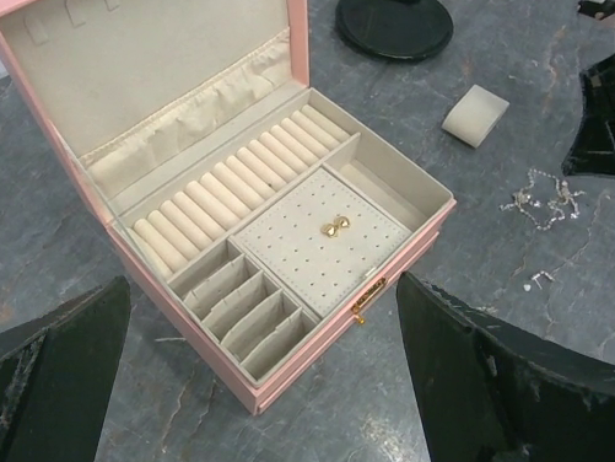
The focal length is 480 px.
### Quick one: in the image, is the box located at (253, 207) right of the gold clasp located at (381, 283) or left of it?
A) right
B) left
B)

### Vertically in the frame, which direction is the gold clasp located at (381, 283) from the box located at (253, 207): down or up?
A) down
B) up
A)

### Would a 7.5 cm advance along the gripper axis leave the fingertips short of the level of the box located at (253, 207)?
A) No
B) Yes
B)

